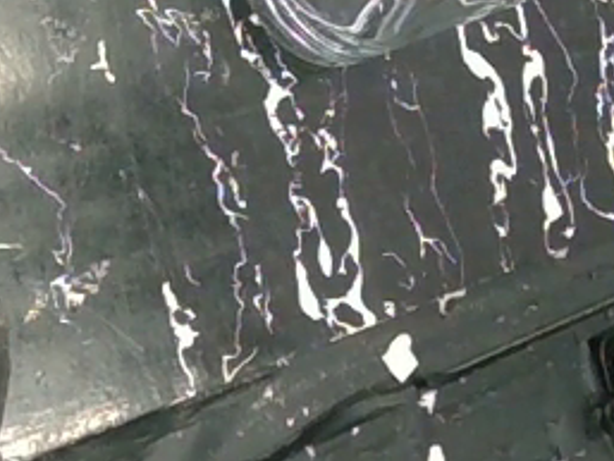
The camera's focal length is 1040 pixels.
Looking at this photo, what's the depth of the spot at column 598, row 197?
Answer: 23.0 inches
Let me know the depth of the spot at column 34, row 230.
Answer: 14.4 inches
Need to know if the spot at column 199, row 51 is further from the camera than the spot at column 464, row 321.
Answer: no
